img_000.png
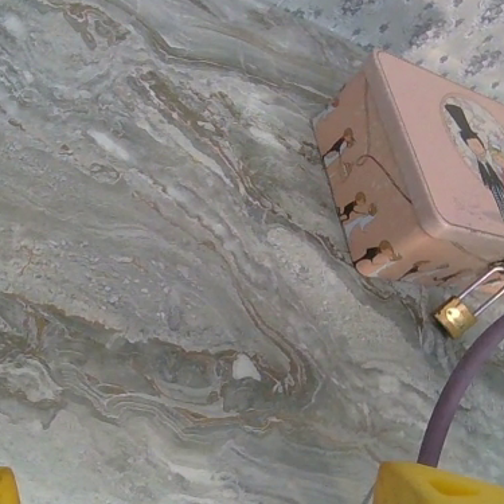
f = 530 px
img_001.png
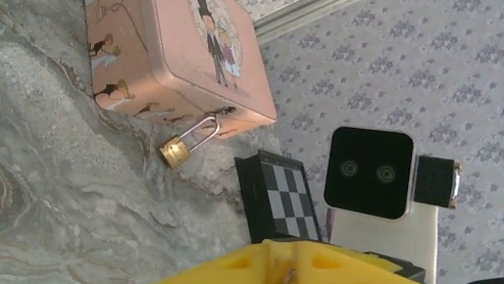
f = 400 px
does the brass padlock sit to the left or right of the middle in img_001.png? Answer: Left
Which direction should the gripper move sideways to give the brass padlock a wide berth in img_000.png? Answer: Left
